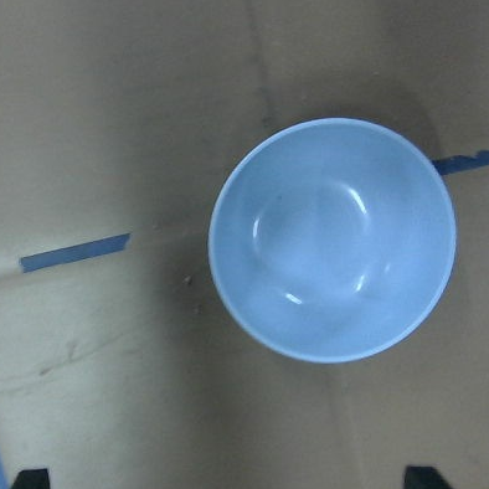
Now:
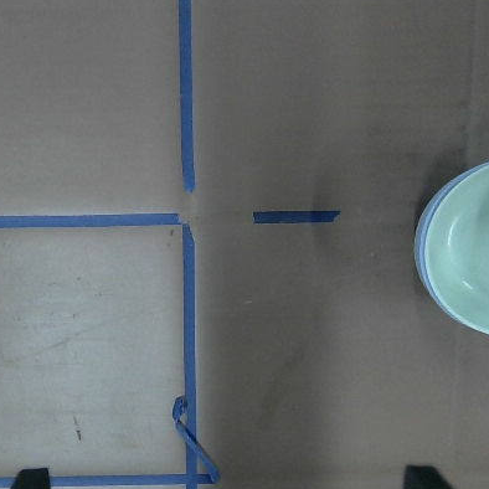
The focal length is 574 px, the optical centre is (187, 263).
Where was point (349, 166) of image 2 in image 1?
[126, 174]
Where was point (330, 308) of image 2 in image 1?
[151, 358]
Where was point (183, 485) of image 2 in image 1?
out of view
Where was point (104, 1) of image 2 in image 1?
out of view
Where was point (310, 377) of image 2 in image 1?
[149, 450]
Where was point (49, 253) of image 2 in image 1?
out of view
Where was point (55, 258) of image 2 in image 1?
out of view
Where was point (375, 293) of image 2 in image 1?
[203, 327]
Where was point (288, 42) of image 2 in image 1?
[2, 30]
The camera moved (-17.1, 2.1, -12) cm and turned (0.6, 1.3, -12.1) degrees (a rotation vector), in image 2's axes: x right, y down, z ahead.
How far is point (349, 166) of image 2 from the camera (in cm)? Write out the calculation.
In image 1: (126, 174)
Lens distortion: small
Without the rotation = (126, 174) rotated by (-0.6, -1.3, 12.1) degrees = (132, 168)
Shift in x = 132 - 349 = -217 px
Pixels from centre = 132 - 187 = -55 px
Depth = (focal length * move right - pixels from centre * move ahead) / shift = (574 * (-17.1) - (-55) * (-12)) / (-217) = (-9815.4 - 660) / (-217) = -10475.4 / (-217) = 48.3 cm
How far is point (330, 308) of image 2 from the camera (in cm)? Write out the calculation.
In image 1: (151, 358)
Lens distortion: small
Without the rotation = (151, 358) rotated by (-0.6, -1.3, 12.1) degrees = (118, 353)
Shift in x = 118 - 330 = -212 px
Pixels from centre = 118 - 187 = -69 px
Depth = (focal length * move right - pixels from centre * move ahead) / shift = (574 * (-17.1) - (-69) * (-12)) / (-212) = (-9815.4 - 828) / (-212) = -10643.4 / (-212) = 50.2 cm
